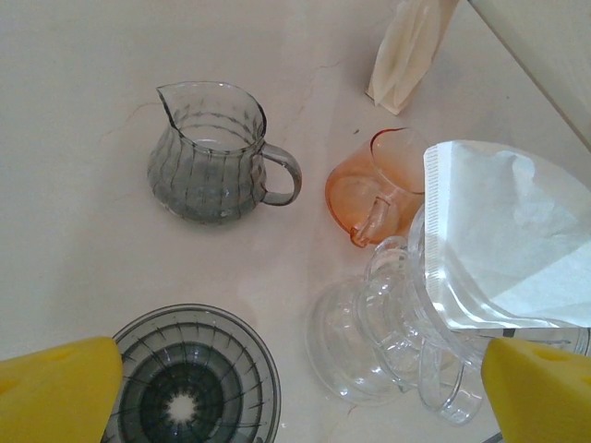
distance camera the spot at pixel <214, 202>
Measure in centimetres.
The spot at pixel <214, 202> sits about 30.8 cm away.
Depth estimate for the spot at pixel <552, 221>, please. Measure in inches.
The depth is 7.1 in.
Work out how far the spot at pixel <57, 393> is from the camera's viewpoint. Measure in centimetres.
It's 7.2 cm away.
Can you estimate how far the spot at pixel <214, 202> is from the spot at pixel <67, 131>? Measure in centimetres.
roughly 16.7 cm
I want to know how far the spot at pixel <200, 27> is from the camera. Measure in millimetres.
Roughly 473 mm from the viewpoint.
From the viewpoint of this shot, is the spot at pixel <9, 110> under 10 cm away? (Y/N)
N
